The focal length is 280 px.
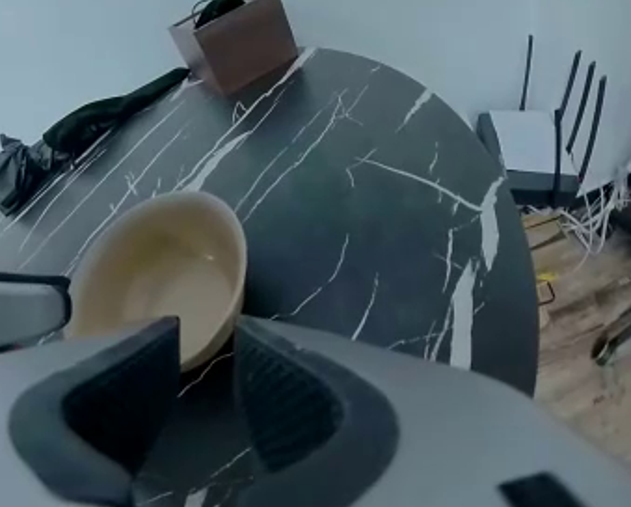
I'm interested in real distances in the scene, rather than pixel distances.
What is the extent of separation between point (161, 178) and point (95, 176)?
0.141m

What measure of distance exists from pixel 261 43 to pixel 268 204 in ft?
0.804

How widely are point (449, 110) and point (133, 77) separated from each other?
1.925 ft

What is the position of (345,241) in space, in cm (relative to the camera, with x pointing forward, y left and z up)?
(17.9, -1.8, 0.7)

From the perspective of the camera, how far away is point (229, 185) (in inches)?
8.80

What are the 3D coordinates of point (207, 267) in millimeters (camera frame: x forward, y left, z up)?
(160, 62, -10)

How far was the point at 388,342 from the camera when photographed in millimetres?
147

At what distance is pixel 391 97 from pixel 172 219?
218 millimetres

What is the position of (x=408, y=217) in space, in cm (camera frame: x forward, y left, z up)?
(17.9, -5.7, 2.0)

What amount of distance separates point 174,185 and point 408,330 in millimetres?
225

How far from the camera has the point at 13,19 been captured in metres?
0.219

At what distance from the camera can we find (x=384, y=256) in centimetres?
17.0

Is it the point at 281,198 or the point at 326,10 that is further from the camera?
the point at 326,10

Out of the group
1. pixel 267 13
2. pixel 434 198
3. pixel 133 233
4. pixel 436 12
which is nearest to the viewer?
pixel 133 233

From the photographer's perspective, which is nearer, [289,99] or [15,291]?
[15,291]

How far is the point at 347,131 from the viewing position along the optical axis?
9.02 inches

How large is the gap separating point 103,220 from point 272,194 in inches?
7.33

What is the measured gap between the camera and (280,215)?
0.648 feet

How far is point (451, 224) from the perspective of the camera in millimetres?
171

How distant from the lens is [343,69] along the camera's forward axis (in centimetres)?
28.5

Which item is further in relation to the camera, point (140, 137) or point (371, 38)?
point (371, 38)

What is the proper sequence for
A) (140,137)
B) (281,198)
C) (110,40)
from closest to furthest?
(281,198) → (140,137) → (110,40)

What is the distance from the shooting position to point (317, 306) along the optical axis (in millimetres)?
161
